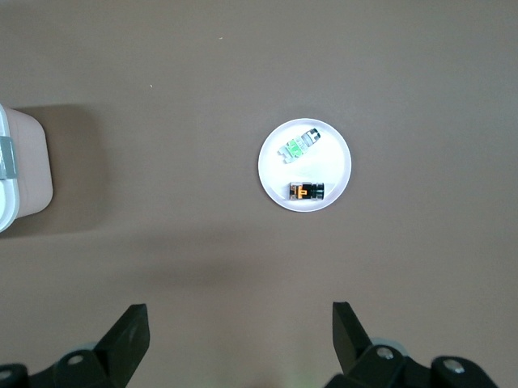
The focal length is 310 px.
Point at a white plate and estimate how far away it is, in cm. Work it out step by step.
Location: (270, 166)
Edges: (271, 199), (338, 132)
Apparent span = √((338 − 271)² + (199 − 132)²) = 95 px
Physical span ≈ 18.7 cm
Depth = focal length × physical span ÷ apparent span = 310 × 18.7 ÷ 95 = 61.0 cm
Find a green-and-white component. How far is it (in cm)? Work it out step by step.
Location: (297, 145)
Edges: (283, 156), (318, 132)
Apparent span = √((318 − 283)² + (156 − 132)²) = 42 px
Physical span ≈ 8.1 cm
Depth = focal length × physical span ÷ apparent span = 310 × 8.1 ÷ 42 = 59.8 cm
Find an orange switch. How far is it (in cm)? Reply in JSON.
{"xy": [307, 191], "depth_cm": 60.7}
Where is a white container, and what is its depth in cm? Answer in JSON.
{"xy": [24, 162], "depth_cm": 52.9}
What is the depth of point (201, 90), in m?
0.62
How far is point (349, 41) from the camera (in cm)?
61.6
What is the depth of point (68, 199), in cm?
63.6
